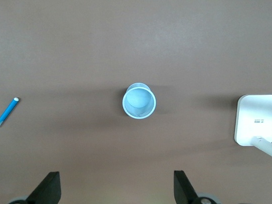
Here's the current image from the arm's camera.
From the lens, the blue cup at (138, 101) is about 24.2in away.
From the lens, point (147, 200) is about 27.6in away.
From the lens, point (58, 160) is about 26.3in away.
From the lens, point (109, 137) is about 25.6in away.
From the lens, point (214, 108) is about 24.7in away.
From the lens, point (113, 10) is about 22.2in away.
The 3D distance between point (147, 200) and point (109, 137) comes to 11.0in.
